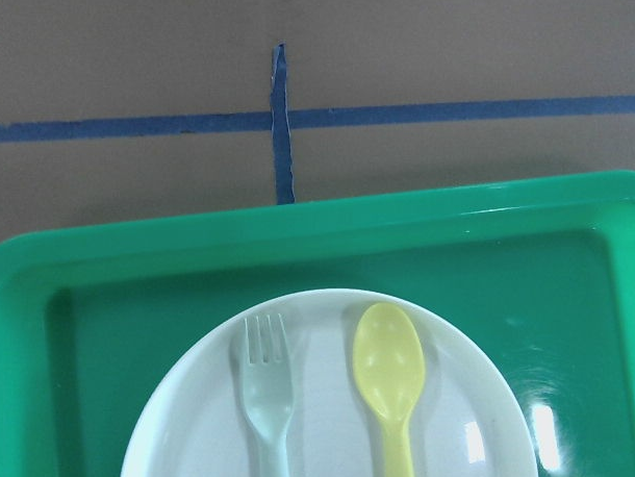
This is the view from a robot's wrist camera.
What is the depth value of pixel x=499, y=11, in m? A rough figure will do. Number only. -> 0.26
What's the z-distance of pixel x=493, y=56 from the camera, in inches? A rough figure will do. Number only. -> 10
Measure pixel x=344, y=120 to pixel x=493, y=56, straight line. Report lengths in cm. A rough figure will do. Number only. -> 9
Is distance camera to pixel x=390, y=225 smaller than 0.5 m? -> Yes.
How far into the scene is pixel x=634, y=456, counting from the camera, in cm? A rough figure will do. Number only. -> 24
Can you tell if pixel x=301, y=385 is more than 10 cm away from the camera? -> Yes.
